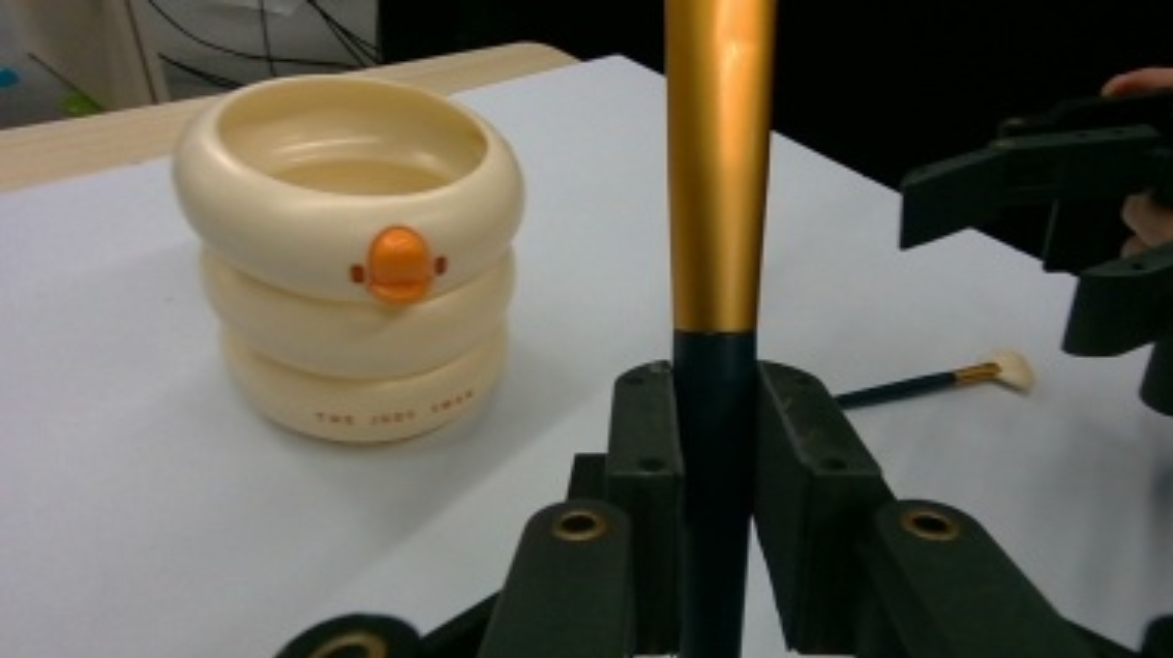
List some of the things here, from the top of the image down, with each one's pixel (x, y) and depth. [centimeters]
cream ribbed cup: [358, 268]; 18.5 cm
small makeup brush: [1013, 370]; 36.8 cm

